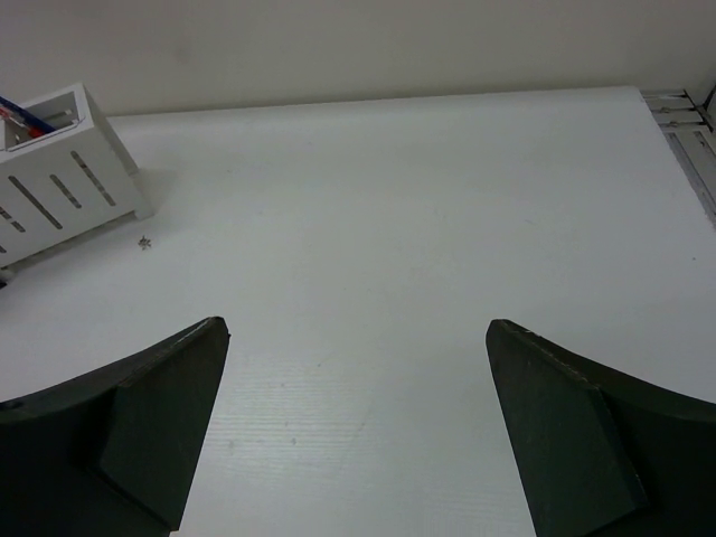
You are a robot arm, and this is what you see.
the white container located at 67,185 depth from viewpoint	46.2 centimeters
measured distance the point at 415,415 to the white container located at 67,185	42.3 centimeters
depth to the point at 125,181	49.3 centimeters
